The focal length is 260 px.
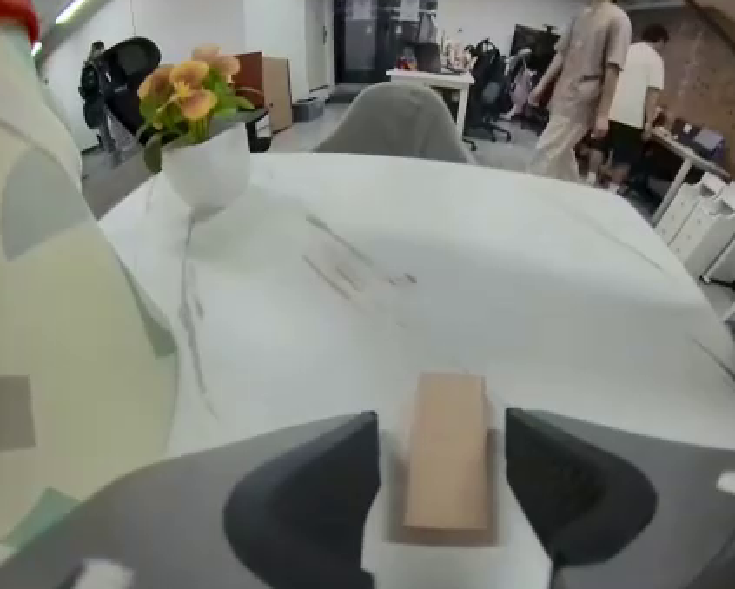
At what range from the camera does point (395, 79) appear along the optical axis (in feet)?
4.944

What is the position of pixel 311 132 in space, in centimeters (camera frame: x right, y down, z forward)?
(-75.8, -194.7, 296.3)

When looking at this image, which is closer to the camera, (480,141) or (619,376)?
(619,376)

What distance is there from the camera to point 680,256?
975 mm

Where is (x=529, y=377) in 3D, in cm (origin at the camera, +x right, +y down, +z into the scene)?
(8.3, 4.6, 11.7)

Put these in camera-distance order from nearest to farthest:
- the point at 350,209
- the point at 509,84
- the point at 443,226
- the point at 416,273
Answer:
the point at 416,273
the point at 443,226
the point at 350,209
the point at 509,84

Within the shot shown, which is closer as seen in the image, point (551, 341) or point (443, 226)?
point (551, 341)

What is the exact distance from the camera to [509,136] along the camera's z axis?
284.2cm

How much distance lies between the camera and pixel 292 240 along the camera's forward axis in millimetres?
213

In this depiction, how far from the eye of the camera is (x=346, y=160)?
31.8 centimetres

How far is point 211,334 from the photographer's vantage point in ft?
0.522

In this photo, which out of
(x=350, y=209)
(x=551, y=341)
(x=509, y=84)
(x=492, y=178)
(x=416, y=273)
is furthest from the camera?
(x=509, y=84)

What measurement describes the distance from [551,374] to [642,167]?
3.313 metres

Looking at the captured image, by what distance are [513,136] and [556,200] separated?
155.16 inches

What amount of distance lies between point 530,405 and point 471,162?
658 mm

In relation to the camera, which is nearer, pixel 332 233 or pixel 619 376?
pixel 619 376

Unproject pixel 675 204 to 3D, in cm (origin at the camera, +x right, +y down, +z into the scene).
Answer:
(218.6, -67.8, 100.7)

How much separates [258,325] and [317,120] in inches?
161.89

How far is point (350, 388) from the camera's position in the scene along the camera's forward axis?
129mm

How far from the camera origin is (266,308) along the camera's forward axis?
0.554 feet

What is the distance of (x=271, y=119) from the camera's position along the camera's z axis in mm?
2873

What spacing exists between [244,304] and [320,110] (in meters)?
4.423

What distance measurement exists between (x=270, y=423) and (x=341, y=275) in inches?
3.93
